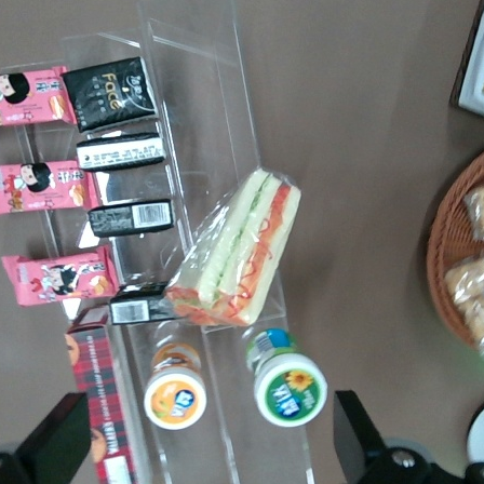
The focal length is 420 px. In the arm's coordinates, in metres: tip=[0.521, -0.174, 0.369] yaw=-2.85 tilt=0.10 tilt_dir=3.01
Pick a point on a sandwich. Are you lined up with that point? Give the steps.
Sandwich: at (220, 283)
Where the gripper would land: (210, 304)
Gap right in the picture ≈ 0.007 m
Gap up in the picture ≈ 0.012 m
Picture right, in the arm's axes = (cos(yaw), sin(yaw)) = (cos(-2.85), sin(-2.85)) = (-0.958, -0.287)
Picture up, in the arm's axes = (-sin(yaw), cos(yaw)) = (0.287, -0.958)
Move = gap right * picture right + gap up * picture up = 0.007 * (-0.958, -0.287) + 0.012 * (0.287, -0.958) = (-0.003, -0.014) m
New position = tip + move = (0.521, -0.174) + (-0.003, -0.014) = (0.518, -0.188) m
Distance to move = sqrt((-0.003)^2 + (-0.014)^2) = 0.014 m
Lined up (within 0.02 m)? 0.014 < 0.02, so yes
